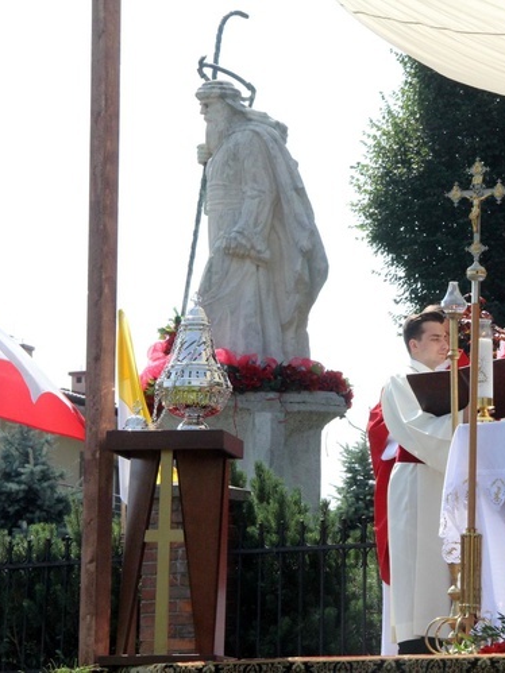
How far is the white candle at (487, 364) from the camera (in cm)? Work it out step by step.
Edge pixels: (486, 337), (485, 399)
Physical size ≈ 26.5 cm
Size in the image = sqrt((486 - 485)^2 + (399 - 337)^2) = 62 px
Focal length ≈ 1600 px
Distance from the camera = focal length * physical size / size in the image = 1600 * 26.5 / 62 = 683.9 cm
